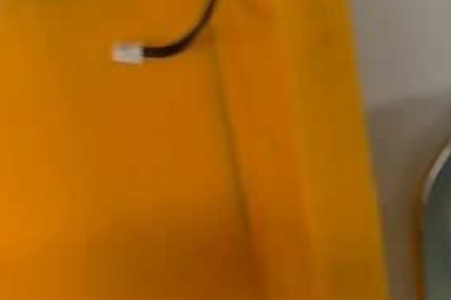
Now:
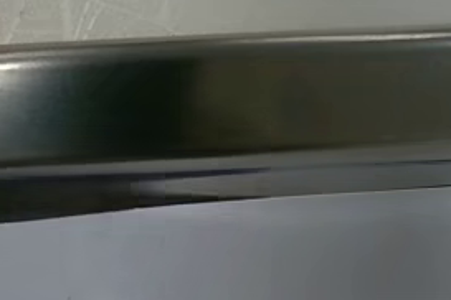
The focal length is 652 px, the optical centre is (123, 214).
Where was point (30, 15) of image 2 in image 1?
out of view
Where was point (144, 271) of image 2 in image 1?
out of view
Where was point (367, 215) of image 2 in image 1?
out of view
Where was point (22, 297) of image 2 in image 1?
out of view
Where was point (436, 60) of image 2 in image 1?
out of view
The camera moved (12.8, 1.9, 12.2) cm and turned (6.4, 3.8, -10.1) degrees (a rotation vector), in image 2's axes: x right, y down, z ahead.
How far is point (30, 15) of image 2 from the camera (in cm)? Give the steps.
Match in image 1: out of view, so can't triangulate
Depth by eye ≈ 9.3 cm
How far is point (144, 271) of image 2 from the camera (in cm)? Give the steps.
Match in image 1: out of view, so can't triangulate
Depth by eye ≈ 9.9 cm
